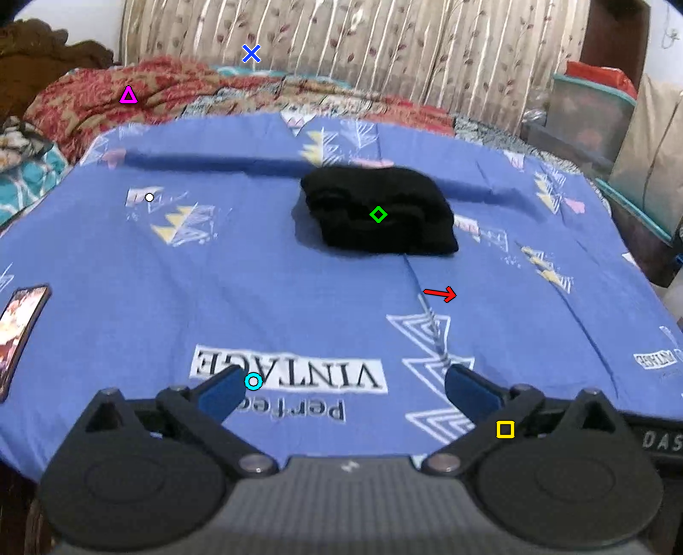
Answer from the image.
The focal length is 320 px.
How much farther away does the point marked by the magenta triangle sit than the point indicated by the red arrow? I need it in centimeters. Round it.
22
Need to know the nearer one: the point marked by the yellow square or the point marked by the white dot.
point marked by the yellow square
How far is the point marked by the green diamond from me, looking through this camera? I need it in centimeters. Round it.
39
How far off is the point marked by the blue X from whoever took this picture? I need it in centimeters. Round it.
99
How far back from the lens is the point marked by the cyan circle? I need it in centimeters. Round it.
24
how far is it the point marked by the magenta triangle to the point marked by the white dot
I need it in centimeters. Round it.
49
